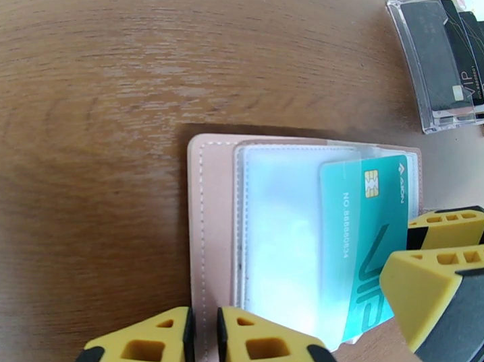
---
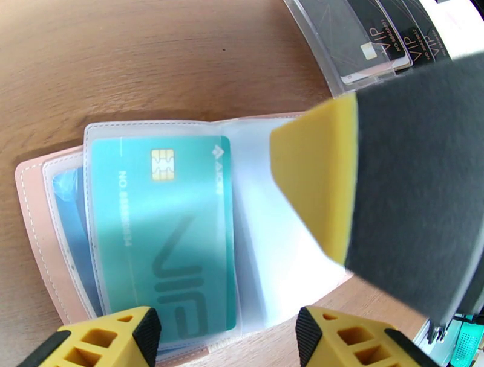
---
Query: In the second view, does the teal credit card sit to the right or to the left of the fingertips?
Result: left
